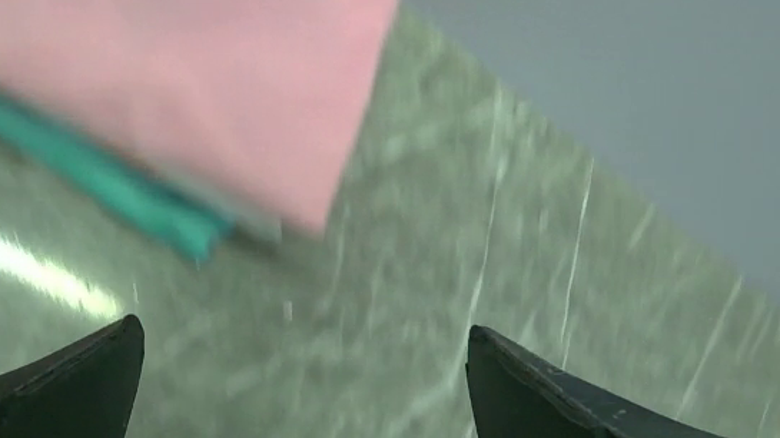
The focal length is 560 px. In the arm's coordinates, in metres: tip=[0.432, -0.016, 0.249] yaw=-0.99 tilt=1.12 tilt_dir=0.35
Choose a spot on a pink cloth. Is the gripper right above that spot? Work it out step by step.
Pink cloth: pixel (211, 50)
Where the gripper would land: (159, 357)
Error right in the picture ≈ -0.002 m
Error up in the picture ≈ 0.154 m
Picture right, in the arm's axes = (cos(yaw), sin(yaw)) = (cos(-0.99), sin(-0.99)) = (0.549, -0.836)
Picture up, in the arm's axes = (-sin(yaw), cos(yaw)) = (0.836, 0.549)
Move = error right × picture right + error up × picture up = -0.002 × (0.549, -0.836) + 0.154 × (0.836, 0.549) = (0.128, 0.086) m
Goal = tip + move = (0.432, -0.016) + (0.128, 0.086) = (0.560, 0.070) m
Distance to move = √(0.128² + 0.086²) = 0.154 m
Lined up (within 0.02 m)? 0.154 ≥ 0.02, so no
